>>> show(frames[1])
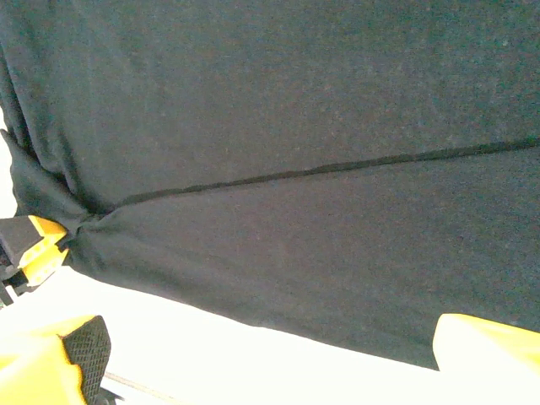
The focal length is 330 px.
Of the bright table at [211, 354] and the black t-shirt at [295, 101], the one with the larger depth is the bright table.
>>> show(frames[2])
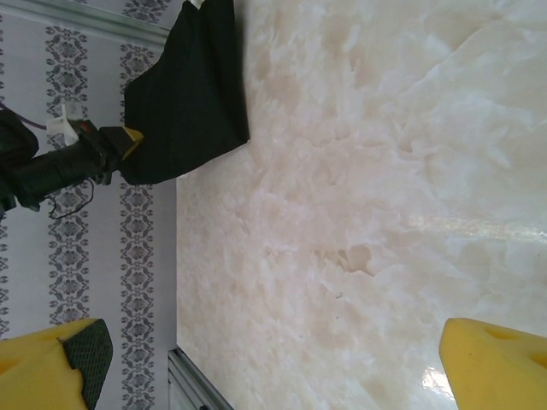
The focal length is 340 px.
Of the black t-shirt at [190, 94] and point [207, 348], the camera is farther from point [207, 348].
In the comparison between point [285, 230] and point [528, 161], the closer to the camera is point [528, 161].
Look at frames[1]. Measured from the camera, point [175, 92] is 27.1 cm away.
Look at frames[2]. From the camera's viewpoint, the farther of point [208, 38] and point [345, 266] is point [208, 38].
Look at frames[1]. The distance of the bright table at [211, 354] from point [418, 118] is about 27.0 cm.
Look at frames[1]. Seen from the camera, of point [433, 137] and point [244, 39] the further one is point [244, 39].
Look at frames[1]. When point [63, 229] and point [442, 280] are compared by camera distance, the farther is point [63, 229].
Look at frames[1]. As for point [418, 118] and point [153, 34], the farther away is point [153, 34].
